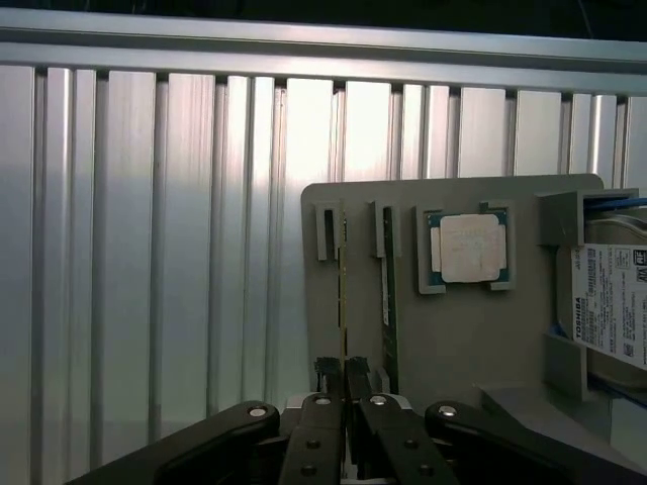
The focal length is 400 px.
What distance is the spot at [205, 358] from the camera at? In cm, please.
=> Approximately 27.0 cm
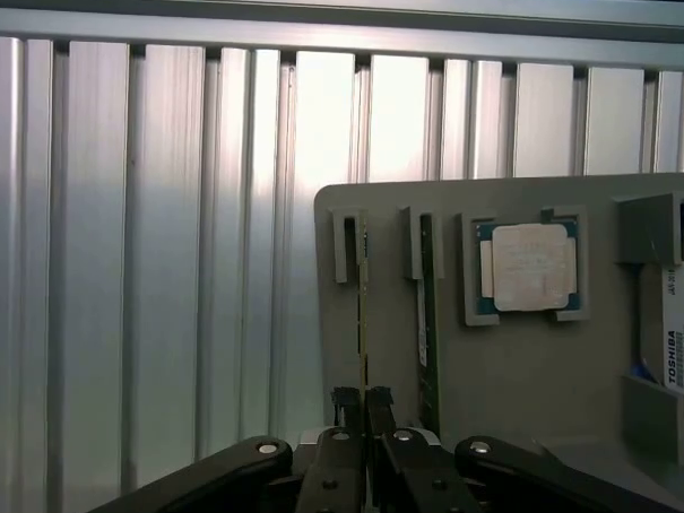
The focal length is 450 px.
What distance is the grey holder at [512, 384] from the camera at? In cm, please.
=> Approximately 23.2 cm
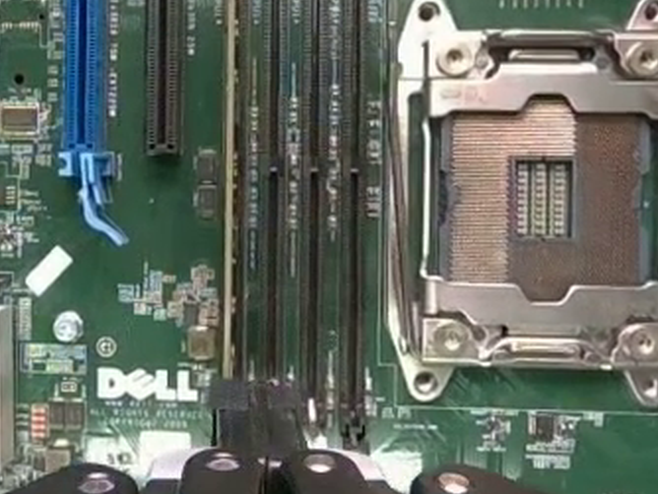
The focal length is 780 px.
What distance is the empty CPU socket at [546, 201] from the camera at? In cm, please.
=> Approximately 20.5 cm
